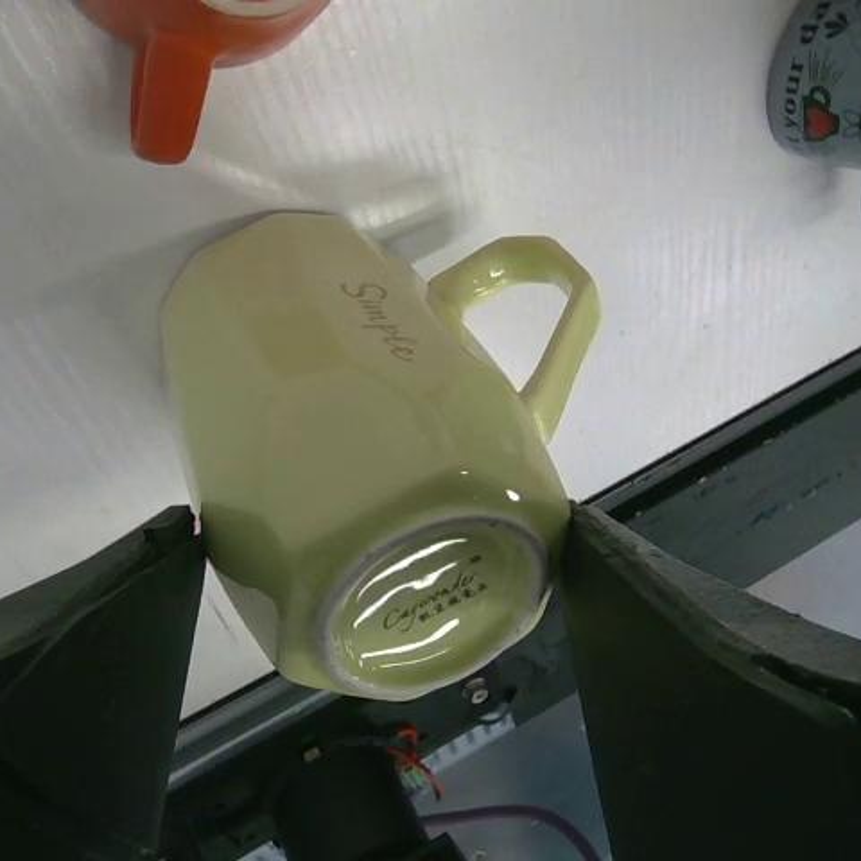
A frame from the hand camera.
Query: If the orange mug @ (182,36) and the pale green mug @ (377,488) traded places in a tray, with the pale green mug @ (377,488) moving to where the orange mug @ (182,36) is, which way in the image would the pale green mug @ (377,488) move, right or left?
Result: left
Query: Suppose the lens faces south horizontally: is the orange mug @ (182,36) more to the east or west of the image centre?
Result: east
